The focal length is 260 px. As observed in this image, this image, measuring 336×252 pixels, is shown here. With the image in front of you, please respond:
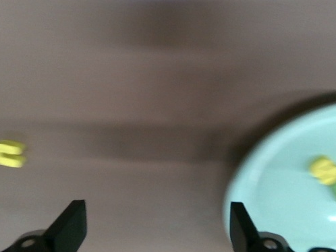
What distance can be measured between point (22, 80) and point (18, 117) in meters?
0.035

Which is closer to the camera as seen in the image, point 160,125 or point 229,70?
point 229,70

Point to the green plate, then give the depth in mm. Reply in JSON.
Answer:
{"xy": [311, 181], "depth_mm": 226}

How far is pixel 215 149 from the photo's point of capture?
22.5cm

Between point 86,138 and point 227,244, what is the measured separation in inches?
7.17

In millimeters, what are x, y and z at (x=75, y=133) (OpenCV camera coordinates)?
(-80, 7, 230)

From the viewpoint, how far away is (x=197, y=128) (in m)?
0.217

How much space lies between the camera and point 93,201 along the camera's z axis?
265 mm

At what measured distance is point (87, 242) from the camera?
29.4 centimetres

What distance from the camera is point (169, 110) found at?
0.695 ft

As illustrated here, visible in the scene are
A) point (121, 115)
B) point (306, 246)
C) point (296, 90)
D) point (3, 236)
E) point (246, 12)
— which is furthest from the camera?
point (3, 236)

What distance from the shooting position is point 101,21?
183mm

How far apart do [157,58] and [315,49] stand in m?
0.114

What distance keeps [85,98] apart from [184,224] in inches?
6.28

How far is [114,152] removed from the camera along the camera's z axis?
0.773 feet

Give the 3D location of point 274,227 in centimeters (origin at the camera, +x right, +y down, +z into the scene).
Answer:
(10.2, 9.7, 24.9)

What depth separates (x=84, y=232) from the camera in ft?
0.503

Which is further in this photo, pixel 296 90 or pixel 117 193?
pixel 117 193
